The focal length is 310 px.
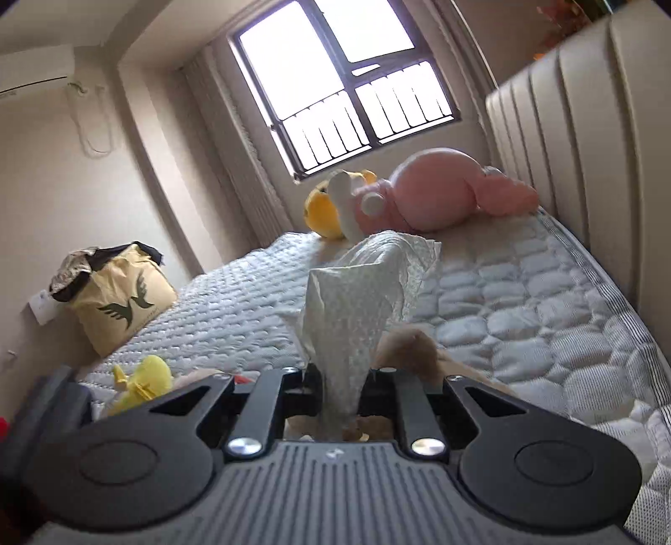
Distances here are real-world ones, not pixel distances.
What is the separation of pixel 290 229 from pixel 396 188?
1911mm

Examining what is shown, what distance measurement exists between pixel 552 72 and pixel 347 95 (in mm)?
2055

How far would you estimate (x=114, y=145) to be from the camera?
63.46 inches

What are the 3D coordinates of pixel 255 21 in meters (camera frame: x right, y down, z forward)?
(-0.669, -2.221, 1.876)

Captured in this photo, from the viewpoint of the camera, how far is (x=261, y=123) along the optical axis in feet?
7.524

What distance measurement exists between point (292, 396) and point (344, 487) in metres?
0.045

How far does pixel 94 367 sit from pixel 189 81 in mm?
2510

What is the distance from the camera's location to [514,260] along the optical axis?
46.8cm

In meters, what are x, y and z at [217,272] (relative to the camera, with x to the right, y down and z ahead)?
(-0.672, -0.064, 1.710)

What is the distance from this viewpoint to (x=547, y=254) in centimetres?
43.4

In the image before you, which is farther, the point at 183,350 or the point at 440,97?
the point at 440,97

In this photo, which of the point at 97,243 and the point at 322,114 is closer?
the point at 97,243

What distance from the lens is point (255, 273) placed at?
48.94 inches

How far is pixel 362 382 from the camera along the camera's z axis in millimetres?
96

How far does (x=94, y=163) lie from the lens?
147.3 centimetres

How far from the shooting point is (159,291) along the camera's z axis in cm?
139.8

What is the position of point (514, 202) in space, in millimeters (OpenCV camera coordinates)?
(426, -193, 635)

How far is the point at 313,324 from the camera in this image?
0.102 m

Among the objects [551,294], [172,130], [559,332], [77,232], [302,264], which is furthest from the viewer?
[172,130]

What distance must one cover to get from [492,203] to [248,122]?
7.553 feet

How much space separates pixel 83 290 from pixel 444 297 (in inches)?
56.06

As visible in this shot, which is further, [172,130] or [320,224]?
[172,130]

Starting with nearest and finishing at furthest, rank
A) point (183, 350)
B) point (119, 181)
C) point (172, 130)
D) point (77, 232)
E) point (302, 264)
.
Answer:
point (183, 350) → point (302, 264) → point (77, 232) → point (119, 181) → point (172, 130)
